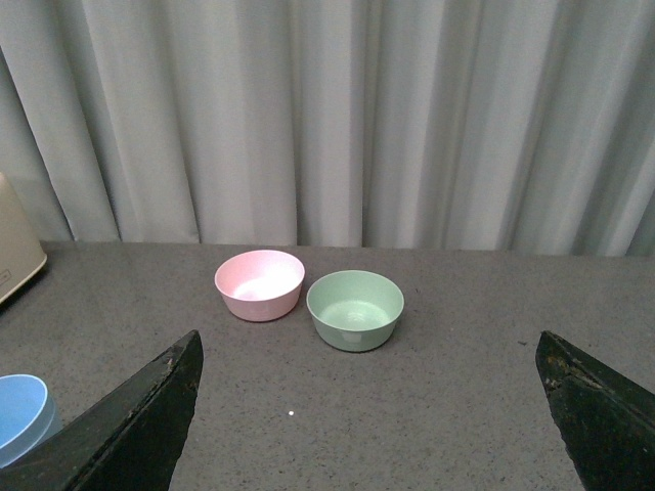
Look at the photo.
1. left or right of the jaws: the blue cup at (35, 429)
Left
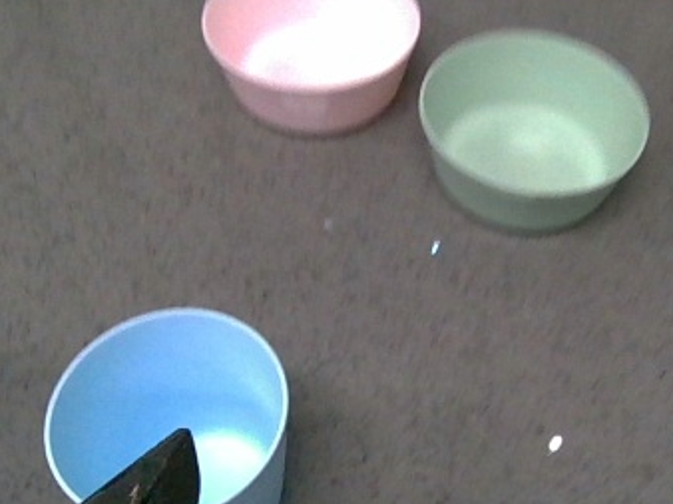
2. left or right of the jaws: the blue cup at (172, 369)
Left
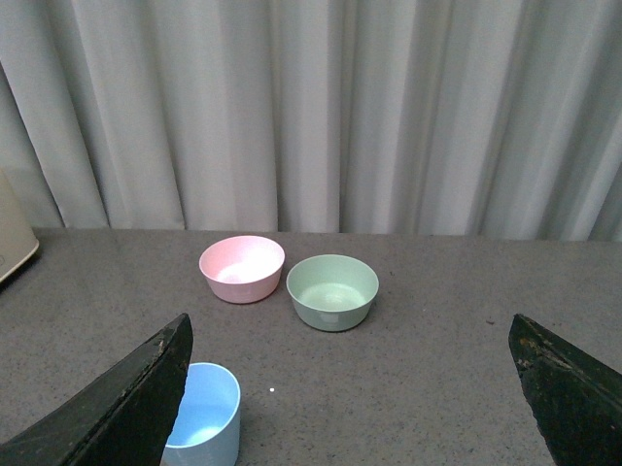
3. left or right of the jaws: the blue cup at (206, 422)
Left
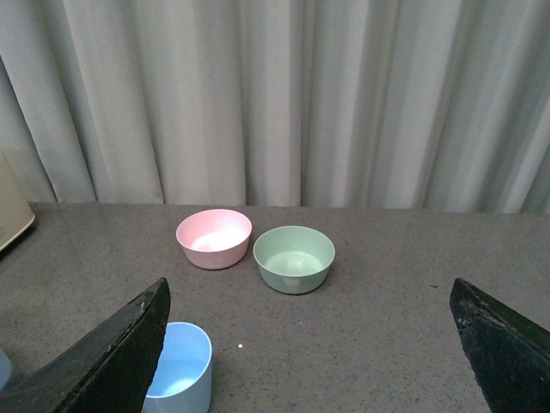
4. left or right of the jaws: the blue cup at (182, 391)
Left
